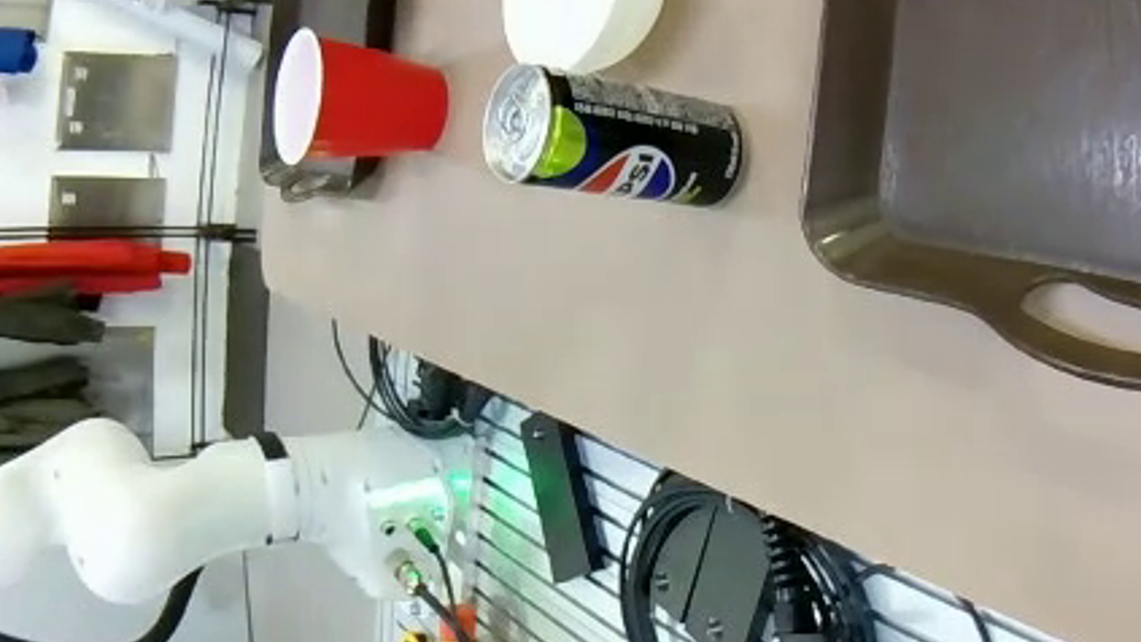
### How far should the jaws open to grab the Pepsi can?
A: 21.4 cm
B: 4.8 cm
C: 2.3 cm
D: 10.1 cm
B: 4.8 cm

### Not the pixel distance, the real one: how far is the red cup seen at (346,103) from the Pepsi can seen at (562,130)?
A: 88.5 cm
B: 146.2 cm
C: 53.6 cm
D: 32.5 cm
D: 32.5 cm

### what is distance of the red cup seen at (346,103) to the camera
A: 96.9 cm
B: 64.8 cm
B: 64.8 cm

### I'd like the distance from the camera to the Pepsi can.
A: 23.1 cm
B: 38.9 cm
B: 38.9 cm

